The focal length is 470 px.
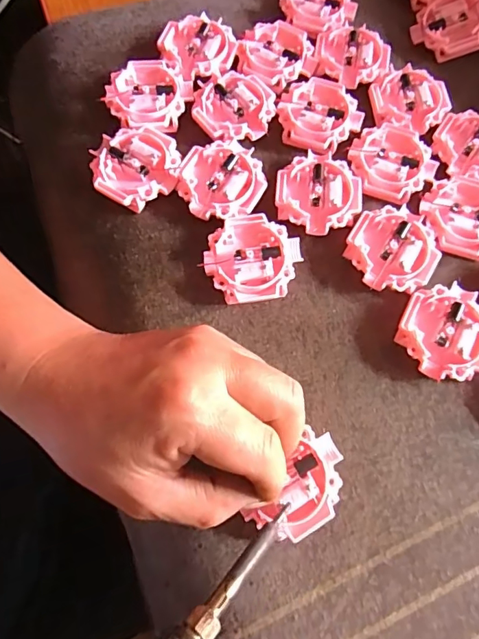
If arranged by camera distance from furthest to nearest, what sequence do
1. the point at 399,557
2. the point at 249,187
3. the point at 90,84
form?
the point at 90,84, the point at 249,187, the point at 399,557

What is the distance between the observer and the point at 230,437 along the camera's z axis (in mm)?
190

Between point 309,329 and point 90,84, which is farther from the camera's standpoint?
point 90,84

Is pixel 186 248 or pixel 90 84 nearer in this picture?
pixel 186 248

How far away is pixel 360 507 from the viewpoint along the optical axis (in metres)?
0.25

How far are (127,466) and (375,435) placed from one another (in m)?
0.13

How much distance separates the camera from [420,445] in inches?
10.04

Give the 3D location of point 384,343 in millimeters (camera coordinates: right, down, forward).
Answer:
(85, 14, 269)

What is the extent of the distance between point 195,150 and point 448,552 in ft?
0.87

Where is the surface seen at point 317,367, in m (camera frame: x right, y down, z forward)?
(0.045, 0.026, 0.266)

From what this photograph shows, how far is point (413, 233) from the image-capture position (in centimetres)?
27.0

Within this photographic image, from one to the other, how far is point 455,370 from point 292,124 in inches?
7.08

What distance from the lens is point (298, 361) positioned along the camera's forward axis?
266 mm

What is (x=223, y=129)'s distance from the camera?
0.951 feet

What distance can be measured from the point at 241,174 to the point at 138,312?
0.340ft

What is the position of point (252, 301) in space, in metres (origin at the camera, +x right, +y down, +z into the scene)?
(0.008, -0.011, 0.274)

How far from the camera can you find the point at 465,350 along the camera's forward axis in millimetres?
252

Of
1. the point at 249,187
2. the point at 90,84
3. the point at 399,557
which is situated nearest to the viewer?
the point at 399,557

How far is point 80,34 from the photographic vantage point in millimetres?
326

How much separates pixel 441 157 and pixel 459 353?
0.426 ft

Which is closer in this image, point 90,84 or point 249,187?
point 249,187

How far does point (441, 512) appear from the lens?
24.6 centimetres

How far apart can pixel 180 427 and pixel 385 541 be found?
13.3cm
